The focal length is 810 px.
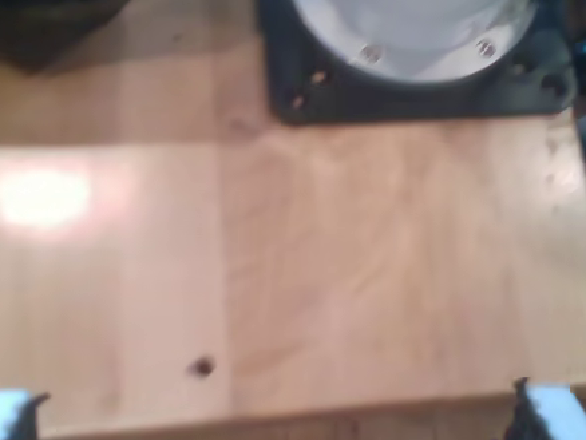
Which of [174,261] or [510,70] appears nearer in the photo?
[174,261]

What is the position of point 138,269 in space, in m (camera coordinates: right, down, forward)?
(-0.065, 0.021, 0.345)

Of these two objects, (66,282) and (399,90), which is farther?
(399,90)

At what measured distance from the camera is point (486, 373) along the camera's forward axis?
1.138ft

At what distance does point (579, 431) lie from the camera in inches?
4.44

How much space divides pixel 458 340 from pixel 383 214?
63 millimetres

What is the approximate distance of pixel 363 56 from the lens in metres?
0.359

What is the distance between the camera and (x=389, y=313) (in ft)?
1.149

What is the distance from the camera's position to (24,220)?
1.138 feet

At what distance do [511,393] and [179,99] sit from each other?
0.193 m

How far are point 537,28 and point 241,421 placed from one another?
22.5 cm

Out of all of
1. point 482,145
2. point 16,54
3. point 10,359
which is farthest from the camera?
point 482,145

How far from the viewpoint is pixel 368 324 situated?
0.348m

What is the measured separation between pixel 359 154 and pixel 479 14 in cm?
8.5

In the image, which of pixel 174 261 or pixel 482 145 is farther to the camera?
pixel 482 145

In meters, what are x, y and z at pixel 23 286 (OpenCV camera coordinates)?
(-0.111, 0.027, 0.339)

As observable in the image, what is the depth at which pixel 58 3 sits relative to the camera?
31.0cm

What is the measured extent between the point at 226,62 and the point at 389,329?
0.144 metres

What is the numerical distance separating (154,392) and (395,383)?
0.324 ft

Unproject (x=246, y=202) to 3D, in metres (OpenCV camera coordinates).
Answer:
(-0.020, -0.008, 0.359)

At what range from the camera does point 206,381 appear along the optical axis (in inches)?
13.17

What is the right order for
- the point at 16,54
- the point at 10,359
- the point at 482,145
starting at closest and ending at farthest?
1. the point at 10,359
2. the point at 16,54
3. the point at 482,145

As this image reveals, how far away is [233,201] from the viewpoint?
1.176 feet
